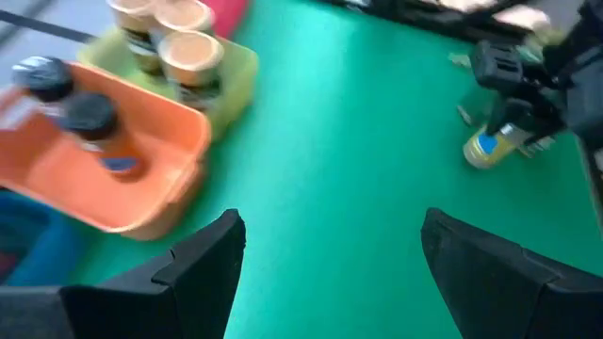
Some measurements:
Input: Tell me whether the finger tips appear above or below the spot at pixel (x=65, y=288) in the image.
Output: The finger tips appear above the spot at pixel (x=65, y=288) in the image.
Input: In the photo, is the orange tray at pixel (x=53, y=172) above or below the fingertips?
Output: The orange tray at pixel (x=53, y=172) appears above the fingertips in the photo.
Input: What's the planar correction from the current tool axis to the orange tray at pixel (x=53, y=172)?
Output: To center the orange tray at pixel (x=53, y=172) on the tool axis, the gripper moves 11.9 in left and 2.6 in down.
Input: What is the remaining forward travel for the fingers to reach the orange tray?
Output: The gripper's remaining advance to be level with the orange tray is 9.1 in.
